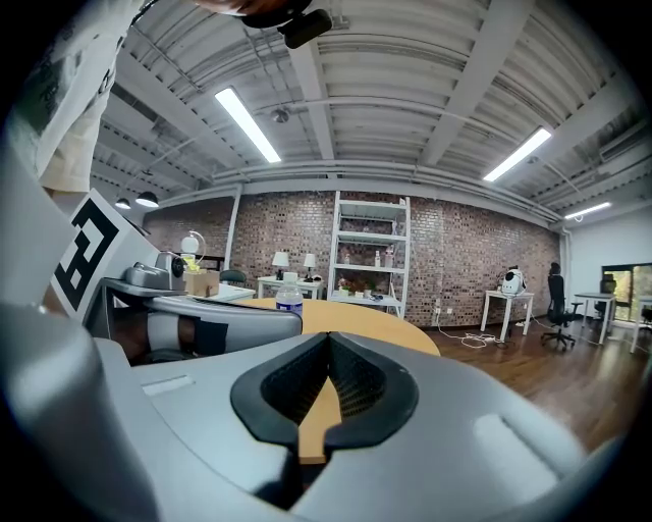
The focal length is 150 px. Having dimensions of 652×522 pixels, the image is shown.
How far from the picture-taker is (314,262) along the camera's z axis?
2.019 meters

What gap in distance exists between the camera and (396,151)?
2.190 meters

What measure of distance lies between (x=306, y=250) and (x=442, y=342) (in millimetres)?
2643

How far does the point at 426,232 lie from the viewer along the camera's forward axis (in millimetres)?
2390

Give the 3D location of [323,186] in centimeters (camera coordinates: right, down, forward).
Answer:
(-8.8, -127.6, 270.4)

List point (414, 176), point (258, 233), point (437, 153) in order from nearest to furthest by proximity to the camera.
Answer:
point (437, 153), point (414, 176), point (258, 233)

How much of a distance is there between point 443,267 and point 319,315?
8.424ft

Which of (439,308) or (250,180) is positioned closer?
(439,308)

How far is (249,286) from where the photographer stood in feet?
9.064

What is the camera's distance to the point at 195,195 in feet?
10.358

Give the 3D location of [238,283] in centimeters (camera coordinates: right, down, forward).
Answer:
(-175.4, 57.1, 274.3)

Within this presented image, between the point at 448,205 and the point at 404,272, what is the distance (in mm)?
1820

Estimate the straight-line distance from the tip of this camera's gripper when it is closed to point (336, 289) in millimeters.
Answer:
2438

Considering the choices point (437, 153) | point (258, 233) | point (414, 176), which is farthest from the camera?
point (258, 233)

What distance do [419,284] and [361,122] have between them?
266.5 centimetres

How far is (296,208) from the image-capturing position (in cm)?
275.9

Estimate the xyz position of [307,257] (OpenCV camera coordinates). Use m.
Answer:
(-0.279, 0.033, 2.020)

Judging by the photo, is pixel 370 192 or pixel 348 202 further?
pixel 370 192

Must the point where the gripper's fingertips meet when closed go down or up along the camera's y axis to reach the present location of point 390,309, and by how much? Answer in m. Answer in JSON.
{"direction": "down", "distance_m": 0.846}

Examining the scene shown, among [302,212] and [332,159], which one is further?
[302,212]

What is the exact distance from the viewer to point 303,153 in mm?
2514

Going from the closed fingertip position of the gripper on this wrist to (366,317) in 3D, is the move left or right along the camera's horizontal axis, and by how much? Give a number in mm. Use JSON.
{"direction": "right", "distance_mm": 208}

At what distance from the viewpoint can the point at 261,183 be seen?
2922mm

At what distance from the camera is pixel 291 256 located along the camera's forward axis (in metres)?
2.690

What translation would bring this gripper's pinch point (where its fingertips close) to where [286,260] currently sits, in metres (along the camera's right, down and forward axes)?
(-0.530, 0.019, 1.842)

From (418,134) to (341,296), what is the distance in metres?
2.605

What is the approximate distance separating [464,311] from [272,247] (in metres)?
3.741
